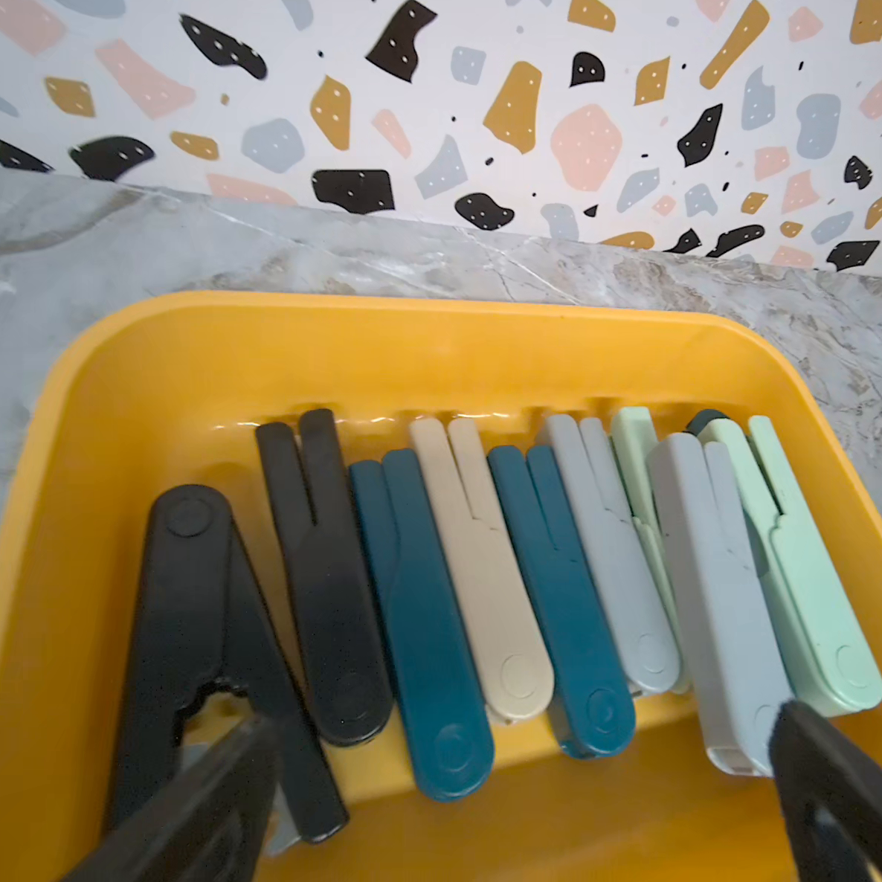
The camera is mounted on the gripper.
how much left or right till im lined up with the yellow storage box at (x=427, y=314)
4.0 centimetres to the left, more or less.
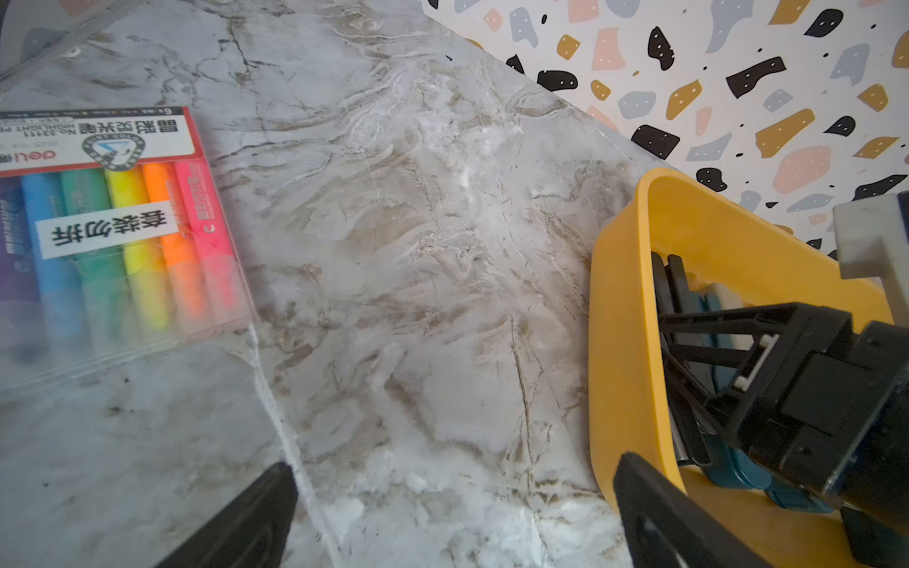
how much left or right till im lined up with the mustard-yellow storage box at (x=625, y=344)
10.3 centimetres to the right, more or less.
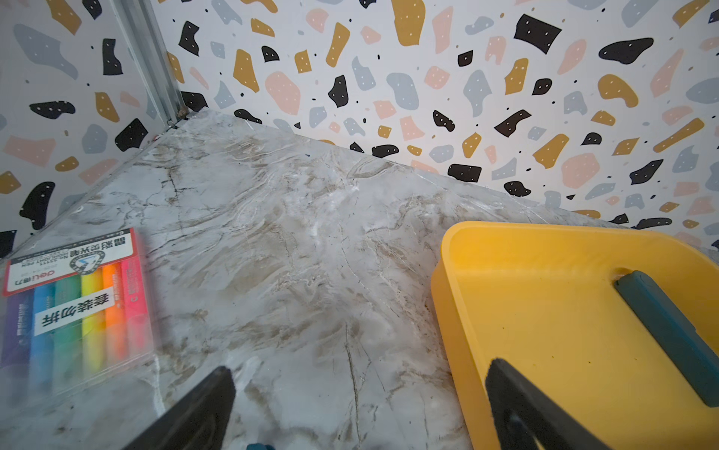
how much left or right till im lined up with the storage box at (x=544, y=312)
21.6 centimetres to the right, more or less.
